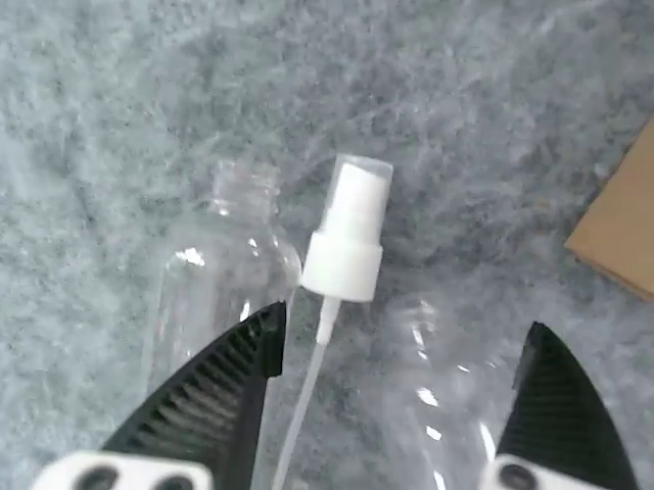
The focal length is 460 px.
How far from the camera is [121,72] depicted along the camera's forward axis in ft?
0.60

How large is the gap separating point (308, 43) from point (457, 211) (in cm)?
8.2

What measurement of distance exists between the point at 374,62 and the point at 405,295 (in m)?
0.09

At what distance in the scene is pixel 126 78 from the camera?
0.599ft

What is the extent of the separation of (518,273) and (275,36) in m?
0.12

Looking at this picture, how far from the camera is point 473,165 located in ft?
0.54

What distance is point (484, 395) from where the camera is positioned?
17.9 centimetres

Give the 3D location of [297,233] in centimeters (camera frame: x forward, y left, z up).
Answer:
(18.2, 1.0, 0.3)

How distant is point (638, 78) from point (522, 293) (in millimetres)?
81

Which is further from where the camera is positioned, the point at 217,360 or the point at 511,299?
the point at 511,299

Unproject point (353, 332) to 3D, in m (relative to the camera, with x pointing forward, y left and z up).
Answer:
(0.186, -0.012, -0.036)

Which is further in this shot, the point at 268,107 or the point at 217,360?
the point at 268,107

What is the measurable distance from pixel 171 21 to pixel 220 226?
3.11 inches

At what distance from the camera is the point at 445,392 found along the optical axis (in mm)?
183

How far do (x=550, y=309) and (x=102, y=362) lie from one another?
0.19m

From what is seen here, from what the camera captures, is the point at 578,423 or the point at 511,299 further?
the point at 511,299

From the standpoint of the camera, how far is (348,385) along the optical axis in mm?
191

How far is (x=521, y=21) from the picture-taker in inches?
6.06

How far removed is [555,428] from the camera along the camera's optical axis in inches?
3.38

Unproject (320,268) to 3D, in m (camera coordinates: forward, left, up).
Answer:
(0.143, 0.001, -0.008)

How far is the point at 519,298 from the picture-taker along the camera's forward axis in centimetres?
17.1
